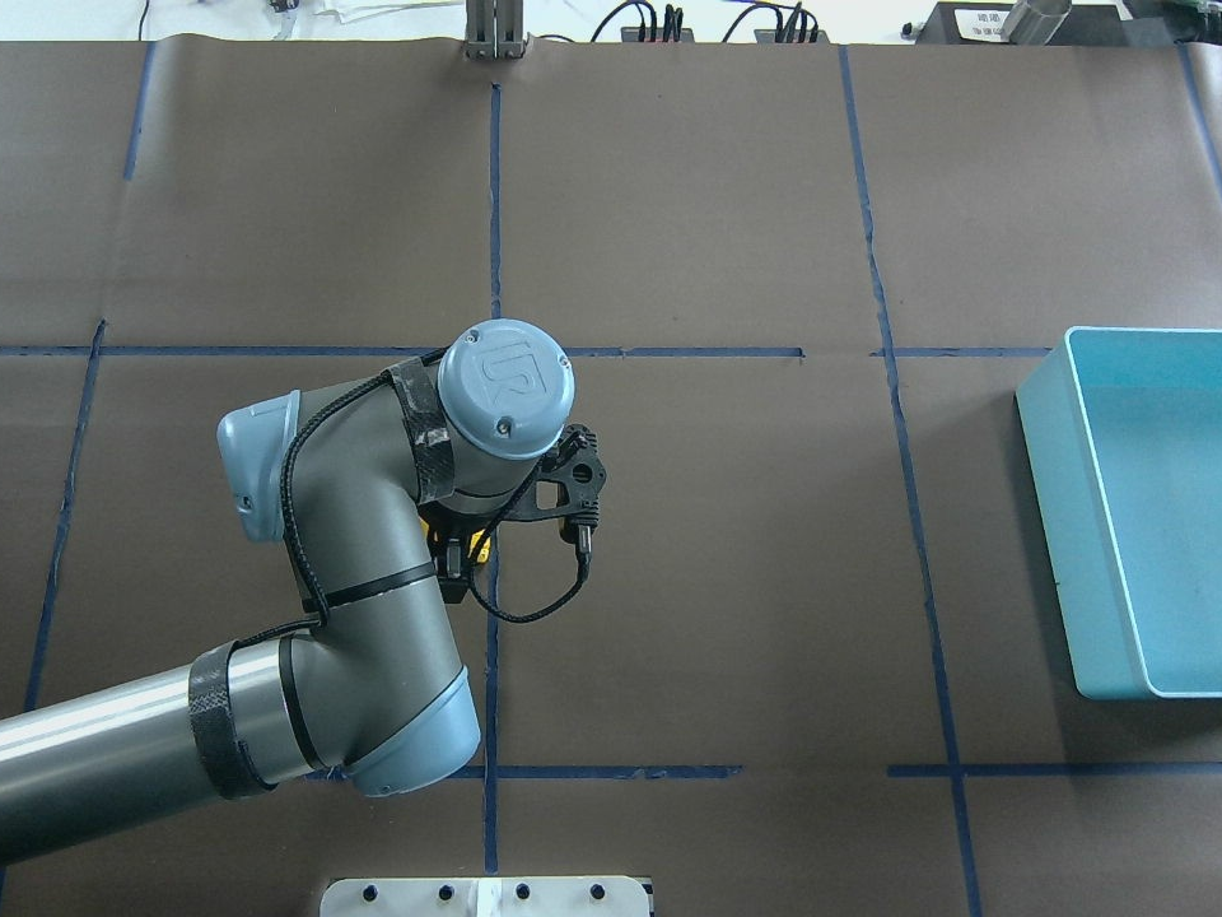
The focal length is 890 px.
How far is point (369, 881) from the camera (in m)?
0.72
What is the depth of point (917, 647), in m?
0.80
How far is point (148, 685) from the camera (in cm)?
47.4
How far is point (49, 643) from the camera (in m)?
0.79
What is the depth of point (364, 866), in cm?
73.1
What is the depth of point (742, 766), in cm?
76.2
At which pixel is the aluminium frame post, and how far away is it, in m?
(480, 22), 0.987 m
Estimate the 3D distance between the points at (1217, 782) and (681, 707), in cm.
45.8
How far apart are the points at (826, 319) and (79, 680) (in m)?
0.79
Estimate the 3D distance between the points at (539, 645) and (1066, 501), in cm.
48.6
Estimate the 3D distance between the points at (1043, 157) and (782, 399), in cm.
43.4
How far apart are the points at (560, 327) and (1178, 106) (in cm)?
77.4
